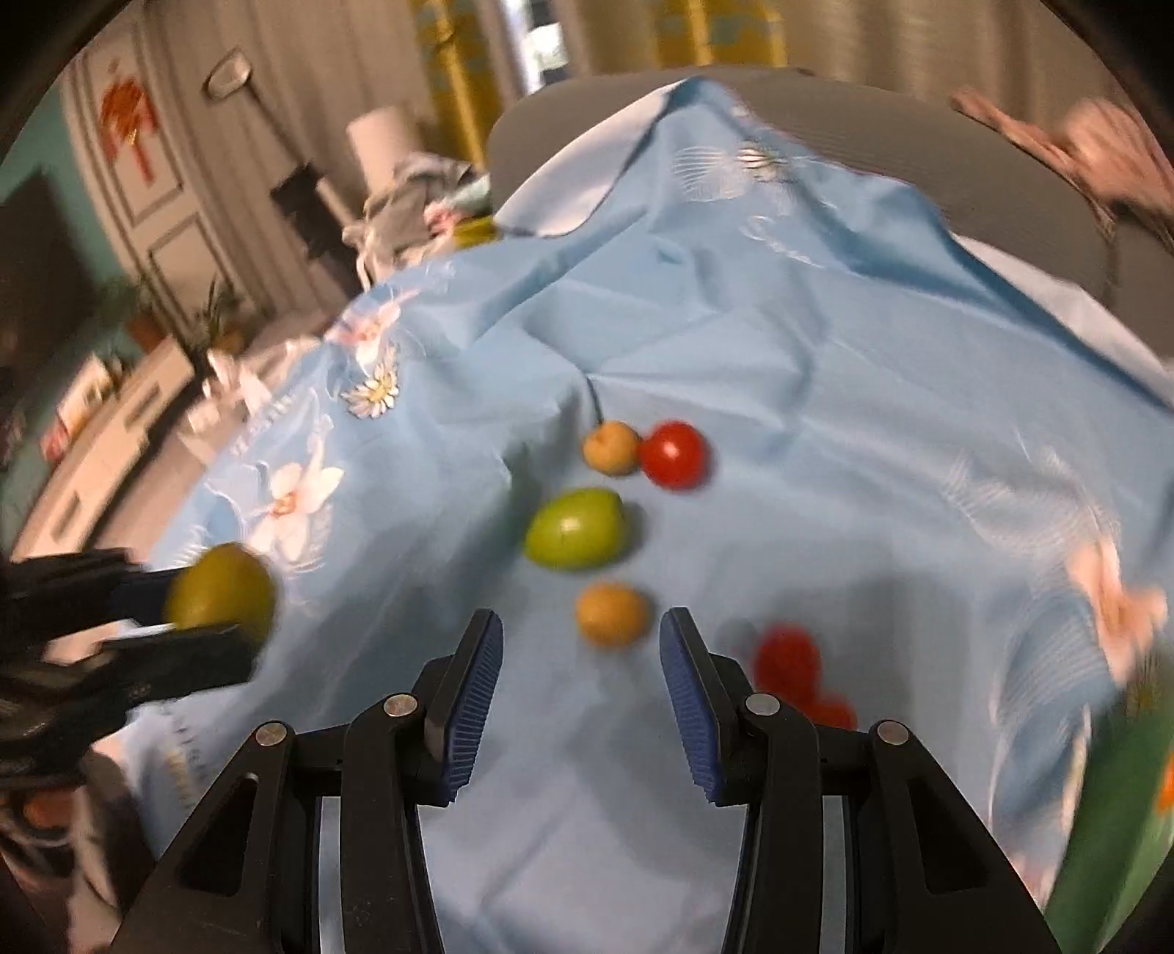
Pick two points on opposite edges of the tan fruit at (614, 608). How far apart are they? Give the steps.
Real size ~ 2.5 cm
Endpoints: (614, 583), (614, 649)
Size in pixels = 649 - 583 = 66 px
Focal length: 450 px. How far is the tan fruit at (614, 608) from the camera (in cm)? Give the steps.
Distance from the camera = focal length * real size / size in pixels = 450 * 2.5 / 66 = 17.0 cm
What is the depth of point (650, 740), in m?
0.148
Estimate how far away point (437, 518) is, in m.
0.206
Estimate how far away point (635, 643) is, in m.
0.173
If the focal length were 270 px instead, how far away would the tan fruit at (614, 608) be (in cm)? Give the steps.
Distance from the camera = focal length * real size / size in pixels = 270 * 2.5 / 66 = 10.2 cm
